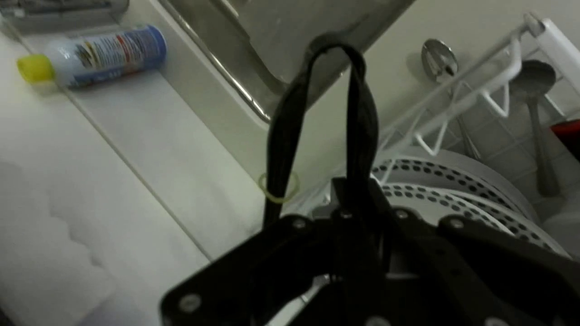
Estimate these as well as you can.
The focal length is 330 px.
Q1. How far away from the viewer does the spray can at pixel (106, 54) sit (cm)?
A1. about 45.2 centimetres

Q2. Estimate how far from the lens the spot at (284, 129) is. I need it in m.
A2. about 0.154 metres

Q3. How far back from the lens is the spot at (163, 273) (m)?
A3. about 0.404 metres

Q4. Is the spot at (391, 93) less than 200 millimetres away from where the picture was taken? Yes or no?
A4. no

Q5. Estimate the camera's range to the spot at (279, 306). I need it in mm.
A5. about 114 millimetres

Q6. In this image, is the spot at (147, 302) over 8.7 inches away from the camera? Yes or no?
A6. yes

